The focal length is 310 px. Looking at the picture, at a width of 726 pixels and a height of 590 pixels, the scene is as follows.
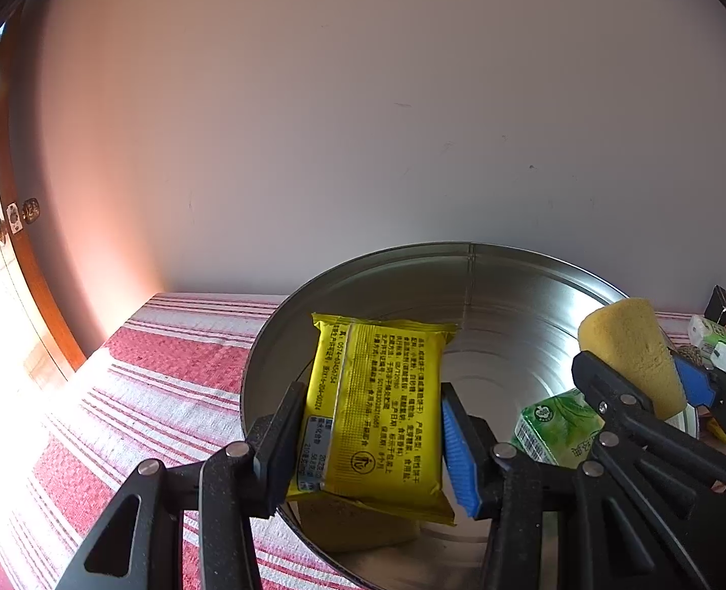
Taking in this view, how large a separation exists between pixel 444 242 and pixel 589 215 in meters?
0.15

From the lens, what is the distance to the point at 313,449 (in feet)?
0.30

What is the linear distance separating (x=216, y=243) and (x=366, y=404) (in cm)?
31.2

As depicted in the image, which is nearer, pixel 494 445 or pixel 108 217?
pixel 494 445

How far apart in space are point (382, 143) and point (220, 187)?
7.06 inches

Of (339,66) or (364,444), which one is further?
(339,66)

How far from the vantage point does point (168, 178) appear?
305 millimetres

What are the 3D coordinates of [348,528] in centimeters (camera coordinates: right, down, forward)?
(-0.7, 10.1, 10.7)

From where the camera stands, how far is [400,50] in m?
0.20

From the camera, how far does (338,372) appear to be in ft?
0.36

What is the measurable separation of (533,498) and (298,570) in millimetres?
128

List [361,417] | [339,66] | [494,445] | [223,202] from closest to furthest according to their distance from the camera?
[494,445]
[361,417]
[339,66]
[223,202]

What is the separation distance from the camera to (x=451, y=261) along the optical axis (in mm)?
272

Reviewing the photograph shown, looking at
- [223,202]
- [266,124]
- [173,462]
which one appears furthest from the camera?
[223,202]

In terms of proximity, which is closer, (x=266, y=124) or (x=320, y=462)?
(x=320, y=462)

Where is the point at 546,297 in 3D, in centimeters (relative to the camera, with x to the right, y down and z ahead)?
(16.0, 0.1, 24.1)

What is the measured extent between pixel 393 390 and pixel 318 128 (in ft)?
0.80

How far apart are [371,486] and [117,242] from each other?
1.660 ft

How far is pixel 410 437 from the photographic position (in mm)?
95

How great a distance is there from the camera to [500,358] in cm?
22.8

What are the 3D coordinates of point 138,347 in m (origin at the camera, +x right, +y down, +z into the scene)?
(-0.250, 0.055, 0.279)

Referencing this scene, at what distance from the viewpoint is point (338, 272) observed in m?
0.24

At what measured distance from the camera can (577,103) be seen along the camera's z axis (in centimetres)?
18.6
